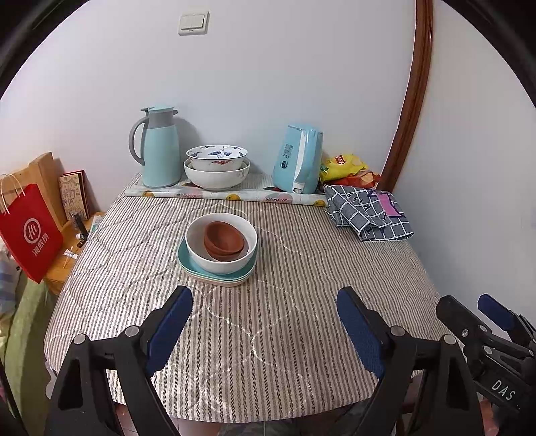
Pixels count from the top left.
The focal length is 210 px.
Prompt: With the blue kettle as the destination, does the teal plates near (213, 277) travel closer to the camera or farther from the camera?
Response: Farther

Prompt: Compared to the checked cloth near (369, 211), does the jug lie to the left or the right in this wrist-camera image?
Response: Left

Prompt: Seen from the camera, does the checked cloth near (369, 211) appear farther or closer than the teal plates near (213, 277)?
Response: Farther

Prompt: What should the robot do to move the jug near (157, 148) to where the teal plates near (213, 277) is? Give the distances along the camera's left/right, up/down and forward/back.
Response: 21.7 centimeters to the right, 31.0 centimeters down and 16.4 centimeters back

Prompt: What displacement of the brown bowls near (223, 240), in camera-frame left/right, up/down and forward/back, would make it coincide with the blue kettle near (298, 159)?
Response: 16.8 centimeters to the right, 21.8 centimeters up and 16.9 centimeters forward

